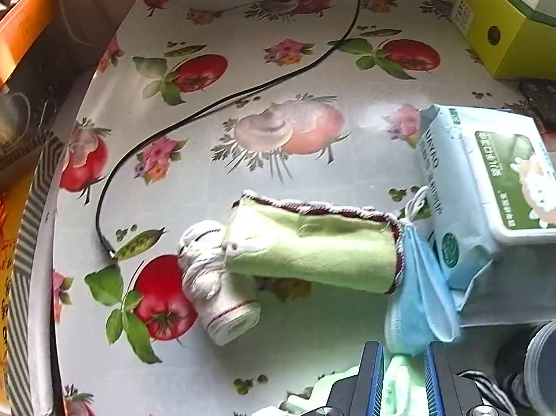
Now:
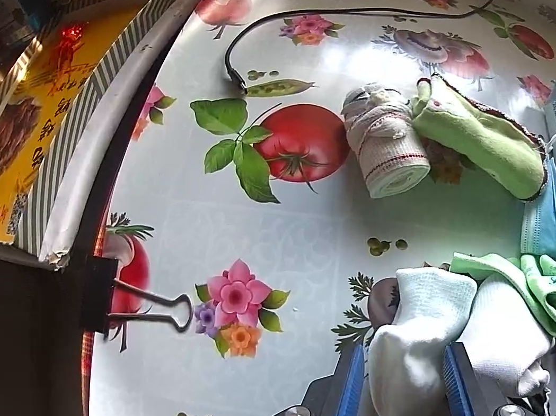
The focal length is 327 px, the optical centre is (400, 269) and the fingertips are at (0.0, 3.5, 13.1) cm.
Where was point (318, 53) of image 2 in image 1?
[166, 187]
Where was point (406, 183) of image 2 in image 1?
[246, 325]
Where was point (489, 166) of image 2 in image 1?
[322, 280]
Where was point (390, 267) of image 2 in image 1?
[259, 402]
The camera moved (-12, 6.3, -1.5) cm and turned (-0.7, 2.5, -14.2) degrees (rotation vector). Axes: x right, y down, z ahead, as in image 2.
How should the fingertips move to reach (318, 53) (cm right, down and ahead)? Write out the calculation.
In image 1: (166, 187)
Lens distortion: too large to triangulate
Estimated depth ≈ 22.9 cm
Right of the camera ≈ -7.1 cm
Down from the camera ≈ -18.6 cm
Offset = (right, down, depth) - fingertips = (-7.1, -18.6, 22.9) - (0.0, 3.5, 13.1) = (-7.1, -22.1, 9.8) cm
If I closed now, would that point be between the fingertips? no
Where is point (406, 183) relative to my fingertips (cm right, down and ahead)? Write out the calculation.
In image 1: (246, 325)
Lens distortion: too large to triangulate
Estimated depth ≈ 20.8 cm
Right of the camera = (x - centre x) · depth / focal length = (406 - 400) · 20.8 / 327 = 0.4 cm
Down from the camera = (y - centre y) · depth / focal length = (183 - 269) · 20.8 / 327 = -5.5 cm
Offset = (right, down, depth) - fingertips = (0.4, -5.5, 20.8) - (0.0, 3.5, 13.1) = (0.4, -9.0, 7.7) cm
If I closed now, would that point be between the fingertips? no
